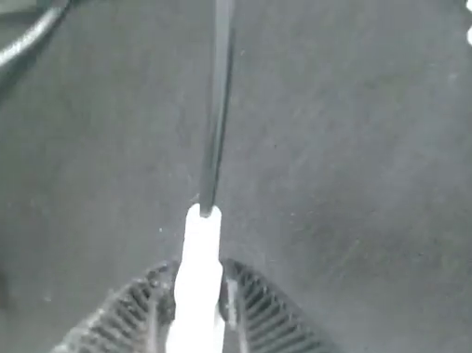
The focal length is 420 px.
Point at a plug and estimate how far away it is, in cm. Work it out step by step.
Pixel: (197, 280)
Edges: (174, 291), (219, 297)
Span in the image = √((219 - 174)² + (297 - 291)²) = 45 px
Real span ≈ 1.3 cm
Depth = focal length × real span / span in the image = 420 × 1.3 / 45 = 12.1 cm
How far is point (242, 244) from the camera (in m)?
0.184
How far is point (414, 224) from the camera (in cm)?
18.2
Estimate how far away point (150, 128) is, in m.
0.171
